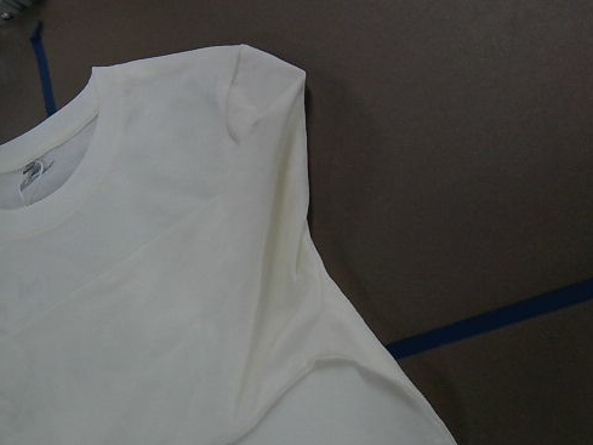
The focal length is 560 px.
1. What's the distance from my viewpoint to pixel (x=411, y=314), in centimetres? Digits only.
33.0
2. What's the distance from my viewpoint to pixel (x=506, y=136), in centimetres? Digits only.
32.8
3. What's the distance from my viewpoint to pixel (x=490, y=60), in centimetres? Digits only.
33.8
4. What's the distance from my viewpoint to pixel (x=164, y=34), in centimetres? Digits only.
43.2
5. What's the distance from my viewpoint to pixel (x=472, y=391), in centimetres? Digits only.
31.2
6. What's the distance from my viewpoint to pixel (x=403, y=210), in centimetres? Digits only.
34.2
